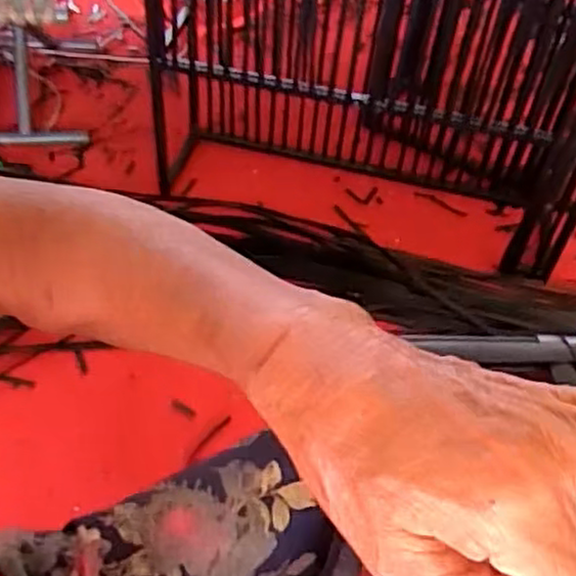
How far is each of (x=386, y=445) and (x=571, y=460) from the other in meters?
0.048

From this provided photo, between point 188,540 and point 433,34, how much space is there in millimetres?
1280

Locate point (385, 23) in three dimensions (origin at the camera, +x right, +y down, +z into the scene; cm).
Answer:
(20.6, -56.2, 158.6)

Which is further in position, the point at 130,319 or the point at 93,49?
the point at 93,49

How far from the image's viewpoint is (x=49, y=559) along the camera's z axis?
18.85 inches

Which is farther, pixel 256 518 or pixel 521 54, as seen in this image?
pixel 521 54

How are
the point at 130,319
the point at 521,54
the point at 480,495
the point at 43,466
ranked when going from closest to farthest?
the point at 480,495 → the point at 130,319 → the point at 43,466 → the point at 521,54

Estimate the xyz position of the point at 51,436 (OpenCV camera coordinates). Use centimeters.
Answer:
(-32.6, 20.5, 101.7)

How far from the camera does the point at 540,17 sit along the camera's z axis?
131.5cm

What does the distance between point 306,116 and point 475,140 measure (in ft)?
1.040

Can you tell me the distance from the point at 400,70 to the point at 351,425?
151.7 centimetres

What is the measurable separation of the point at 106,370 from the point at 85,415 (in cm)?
7.4

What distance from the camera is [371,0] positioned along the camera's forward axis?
166.8 centimetres

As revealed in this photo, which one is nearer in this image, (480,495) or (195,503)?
(480,495)

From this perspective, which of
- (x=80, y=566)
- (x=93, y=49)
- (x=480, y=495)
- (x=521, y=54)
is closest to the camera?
(x=480, y=495)

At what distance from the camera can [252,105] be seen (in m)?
1.378

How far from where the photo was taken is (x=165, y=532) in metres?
0.490

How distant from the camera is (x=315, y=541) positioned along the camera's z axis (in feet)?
1.752

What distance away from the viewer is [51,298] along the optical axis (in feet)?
0.998

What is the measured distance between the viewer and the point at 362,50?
1653 mm

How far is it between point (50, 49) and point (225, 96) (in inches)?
17.10

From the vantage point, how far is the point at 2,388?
3.416ft

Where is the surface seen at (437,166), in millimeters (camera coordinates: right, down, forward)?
(288, -234, 1437)
